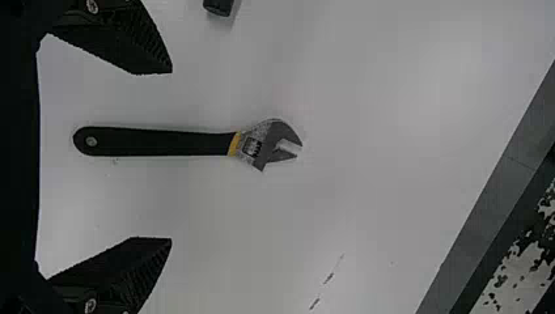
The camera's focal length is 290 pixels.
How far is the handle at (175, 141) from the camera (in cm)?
23.9
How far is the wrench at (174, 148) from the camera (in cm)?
25.2
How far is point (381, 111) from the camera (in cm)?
28.2
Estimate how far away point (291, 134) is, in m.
0.26
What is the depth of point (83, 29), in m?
0.14
